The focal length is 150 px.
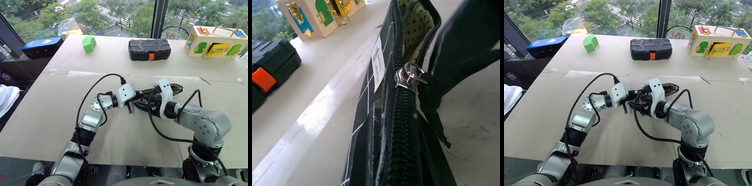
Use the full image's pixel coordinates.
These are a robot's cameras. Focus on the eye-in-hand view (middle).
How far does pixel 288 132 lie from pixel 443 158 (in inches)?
7.48

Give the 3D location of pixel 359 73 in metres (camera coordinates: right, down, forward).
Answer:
(-0.026, -0.033, 0.243)

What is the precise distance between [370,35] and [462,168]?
12.07 inches

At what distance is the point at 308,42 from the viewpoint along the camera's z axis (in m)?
0.43

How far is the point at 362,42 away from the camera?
324mm

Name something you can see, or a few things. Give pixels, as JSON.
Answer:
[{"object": "grid pouch", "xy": [368, 97]}]

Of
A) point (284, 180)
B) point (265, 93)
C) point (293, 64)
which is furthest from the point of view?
point (293, 64)

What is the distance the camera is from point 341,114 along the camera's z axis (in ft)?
0.62

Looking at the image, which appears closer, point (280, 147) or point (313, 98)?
point (280, 147)

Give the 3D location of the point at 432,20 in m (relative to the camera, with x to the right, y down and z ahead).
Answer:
(0.045, -0.058, 0.120)

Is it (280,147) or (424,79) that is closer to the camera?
(424,79)

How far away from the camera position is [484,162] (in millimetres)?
112

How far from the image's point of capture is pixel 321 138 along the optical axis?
169 mm

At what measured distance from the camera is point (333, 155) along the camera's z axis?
0.493 feet

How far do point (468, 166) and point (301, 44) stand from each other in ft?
1.54

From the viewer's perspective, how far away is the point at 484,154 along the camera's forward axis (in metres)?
0.12

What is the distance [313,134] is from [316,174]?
49mm

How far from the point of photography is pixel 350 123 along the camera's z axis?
175mm
